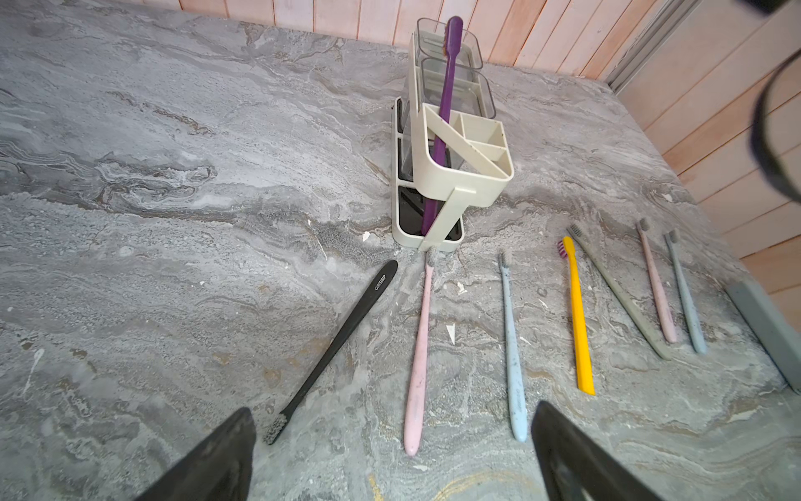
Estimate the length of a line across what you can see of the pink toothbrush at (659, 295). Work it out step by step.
Actual span: about 17.5 cm
Endpoints: (641, 219), (671, 342)
Span in pixels = sqrt((671 - 641)^2 + (342 - 219)^2) = 127 px
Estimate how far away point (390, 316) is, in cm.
27.6
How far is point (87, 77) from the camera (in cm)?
32.1
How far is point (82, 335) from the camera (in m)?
0.214
